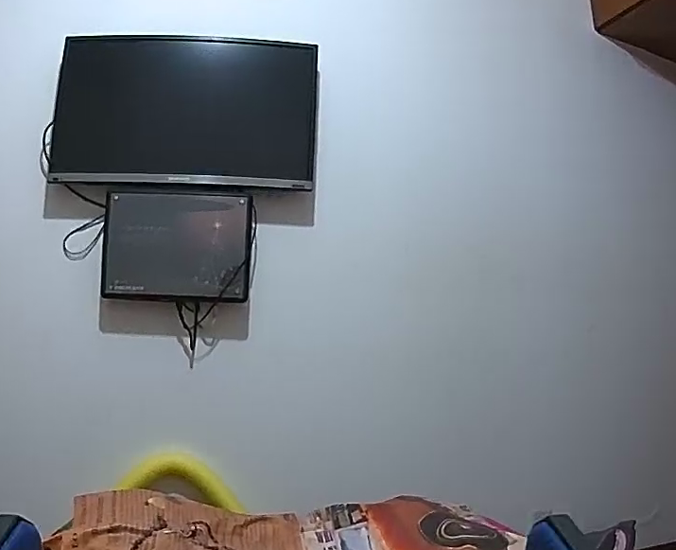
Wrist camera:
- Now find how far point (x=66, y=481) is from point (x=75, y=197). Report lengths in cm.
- 82 cm.
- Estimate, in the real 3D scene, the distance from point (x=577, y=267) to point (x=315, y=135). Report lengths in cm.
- 98 cm.
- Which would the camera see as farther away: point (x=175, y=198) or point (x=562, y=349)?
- Point (x=562, y=349).
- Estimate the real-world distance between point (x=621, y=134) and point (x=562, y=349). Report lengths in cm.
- 84 cm.
